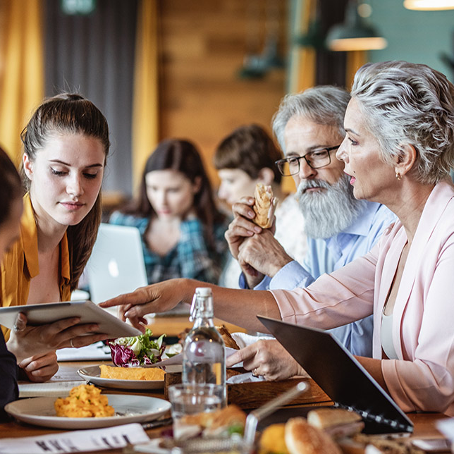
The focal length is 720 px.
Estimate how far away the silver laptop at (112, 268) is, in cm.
282.6
